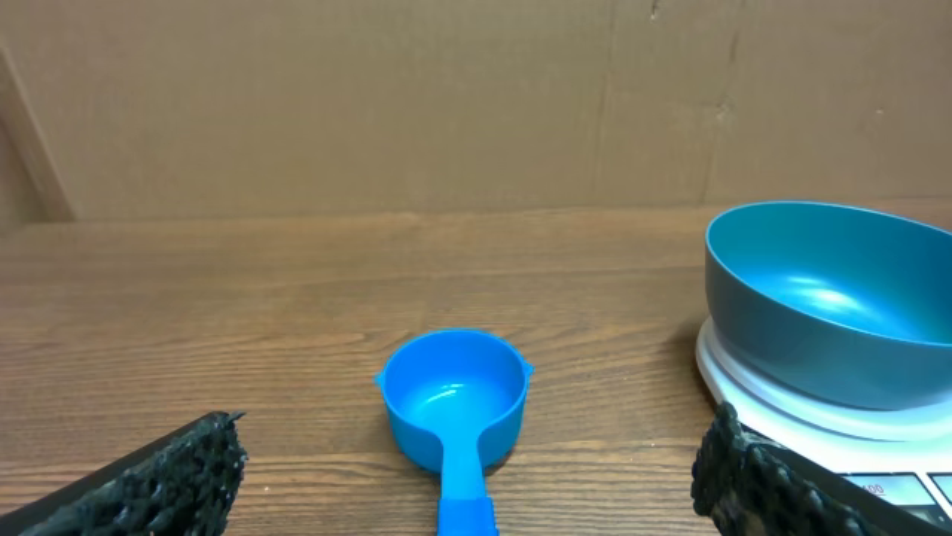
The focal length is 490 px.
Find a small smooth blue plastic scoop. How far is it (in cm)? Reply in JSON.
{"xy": [454, 378], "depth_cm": 33.1}
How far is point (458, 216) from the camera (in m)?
0.600
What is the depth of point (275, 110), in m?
0.548
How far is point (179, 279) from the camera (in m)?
0.481
